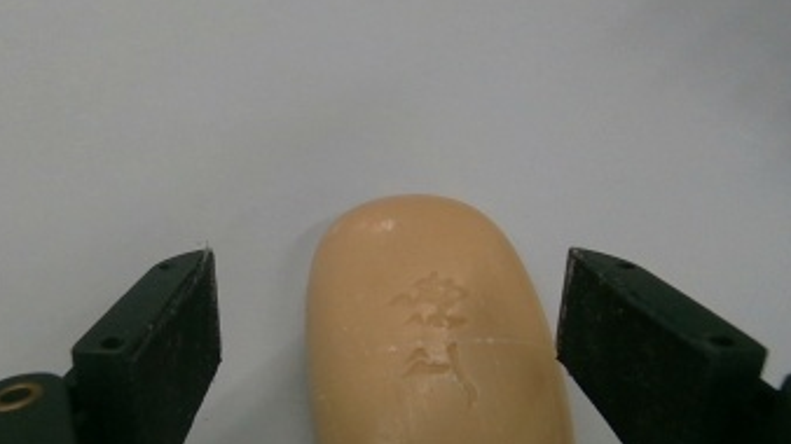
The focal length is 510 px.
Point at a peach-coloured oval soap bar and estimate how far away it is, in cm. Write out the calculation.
Position in the image: (438, 386)
Endpoints: (310, 364), (555, 364)
Size in pixels = 555 − 310 = 245 px
Actual size ≈ 5.5 cm
Depth = focal length × actual size / size in pixels = 510 × 5.5 / 245 = 11.4 cm
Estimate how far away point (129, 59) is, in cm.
19.8
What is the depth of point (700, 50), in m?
0.20
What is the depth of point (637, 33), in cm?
20.5
